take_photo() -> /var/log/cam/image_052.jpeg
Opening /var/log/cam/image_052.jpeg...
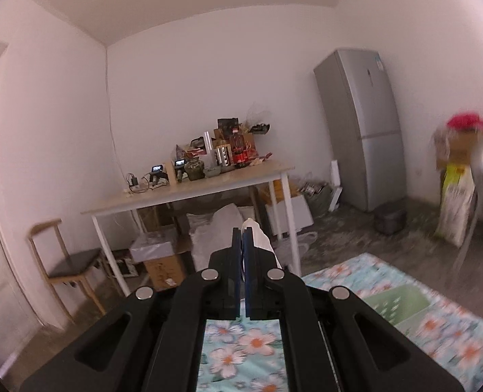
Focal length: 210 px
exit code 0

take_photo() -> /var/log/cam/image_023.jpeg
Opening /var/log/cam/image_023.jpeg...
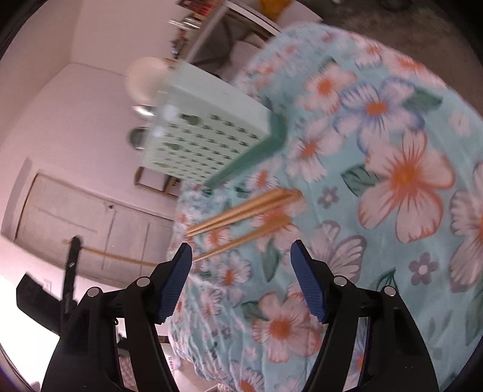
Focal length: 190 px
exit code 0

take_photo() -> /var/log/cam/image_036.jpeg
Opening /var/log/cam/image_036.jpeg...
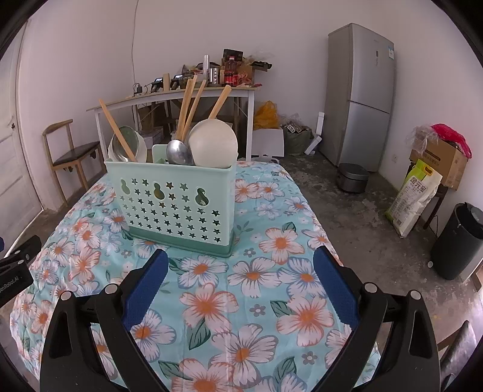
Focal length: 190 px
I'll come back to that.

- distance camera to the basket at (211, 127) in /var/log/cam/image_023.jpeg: 0.19 m.
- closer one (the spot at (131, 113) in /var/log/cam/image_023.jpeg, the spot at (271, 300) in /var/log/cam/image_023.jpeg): The spot at (271, 300) in /var/log/cam/image_023.jpeg.
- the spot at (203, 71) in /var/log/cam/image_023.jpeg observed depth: 0.16 m.
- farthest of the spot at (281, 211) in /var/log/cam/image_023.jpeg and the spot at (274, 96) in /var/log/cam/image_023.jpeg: The spot at (274, 96) in /var/log/cam/image_023.jpeg.
